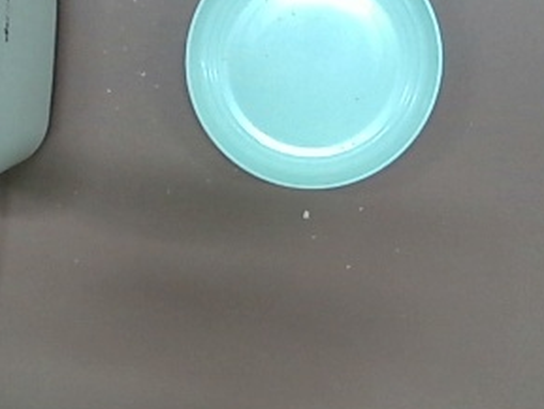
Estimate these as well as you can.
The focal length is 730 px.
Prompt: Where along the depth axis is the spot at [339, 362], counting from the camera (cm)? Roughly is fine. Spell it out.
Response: Sixty-six centimetres.

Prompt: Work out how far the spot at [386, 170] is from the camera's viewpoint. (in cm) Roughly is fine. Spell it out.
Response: Sixty-one centimetres.

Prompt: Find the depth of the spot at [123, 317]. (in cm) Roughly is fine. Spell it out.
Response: Sixty-five centimetres.

